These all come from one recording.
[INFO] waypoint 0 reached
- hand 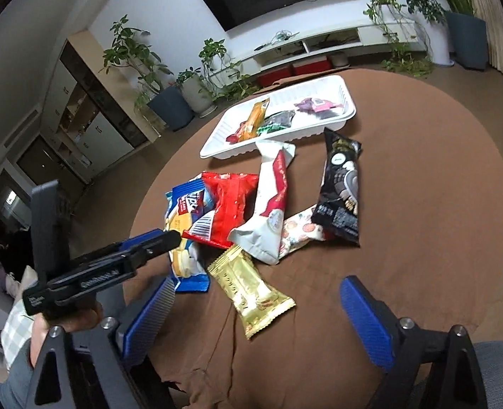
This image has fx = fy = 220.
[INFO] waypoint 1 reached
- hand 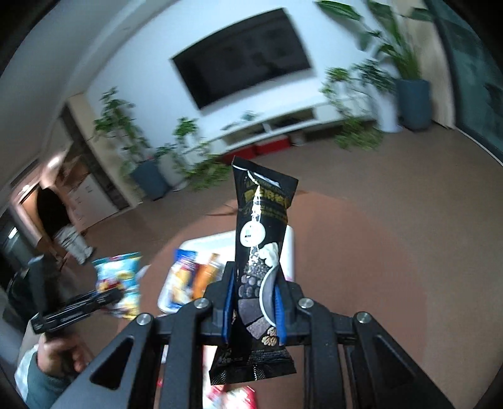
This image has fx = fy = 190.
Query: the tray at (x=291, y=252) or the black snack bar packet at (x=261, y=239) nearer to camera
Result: The black snack bar packet is closer.
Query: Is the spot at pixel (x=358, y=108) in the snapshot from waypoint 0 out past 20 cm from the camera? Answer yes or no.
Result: yes
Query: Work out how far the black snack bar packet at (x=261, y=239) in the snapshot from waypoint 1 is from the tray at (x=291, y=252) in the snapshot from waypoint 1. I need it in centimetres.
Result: My estimate is 24.8 cm.
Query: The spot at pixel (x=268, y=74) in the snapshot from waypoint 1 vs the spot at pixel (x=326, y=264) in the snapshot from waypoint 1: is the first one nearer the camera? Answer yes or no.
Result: no
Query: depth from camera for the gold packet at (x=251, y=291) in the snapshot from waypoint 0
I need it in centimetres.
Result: 18.1 cm or so.
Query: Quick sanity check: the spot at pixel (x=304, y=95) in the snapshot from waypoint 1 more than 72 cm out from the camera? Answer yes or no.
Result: yes
